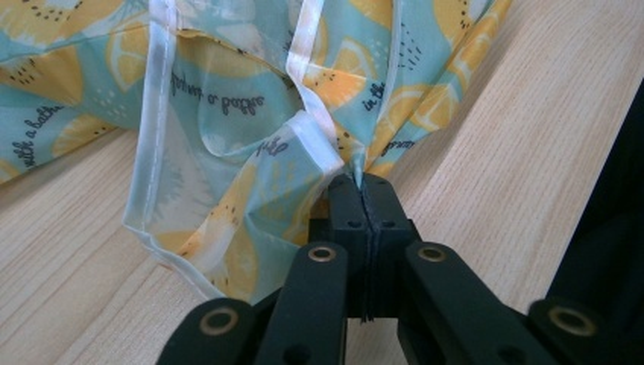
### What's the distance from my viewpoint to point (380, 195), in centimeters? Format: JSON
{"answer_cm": 9.4}

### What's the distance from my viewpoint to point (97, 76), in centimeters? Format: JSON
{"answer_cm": 13.4}

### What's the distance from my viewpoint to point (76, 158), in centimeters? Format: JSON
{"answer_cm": 12.6}

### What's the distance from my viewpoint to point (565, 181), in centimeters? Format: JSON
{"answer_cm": 12.5}

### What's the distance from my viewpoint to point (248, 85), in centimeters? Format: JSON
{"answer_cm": 12.8}

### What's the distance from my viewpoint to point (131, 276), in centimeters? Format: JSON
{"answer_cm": 11.5}

